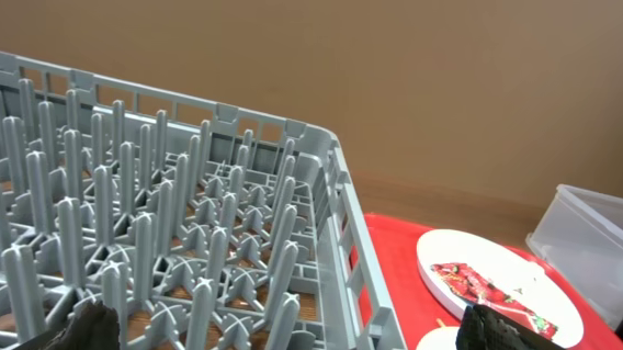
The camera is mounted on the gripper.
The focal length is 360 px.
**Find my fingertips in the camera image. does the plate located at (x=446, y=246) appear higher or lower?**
Higher

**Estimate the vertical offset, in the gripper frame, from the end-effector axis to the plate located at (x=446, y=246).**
Down by 189 millimeters

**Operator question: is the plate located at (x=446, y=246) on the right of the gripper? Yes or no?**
Yes

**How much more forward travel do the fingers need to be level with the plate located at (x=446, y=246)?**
321 millimeters

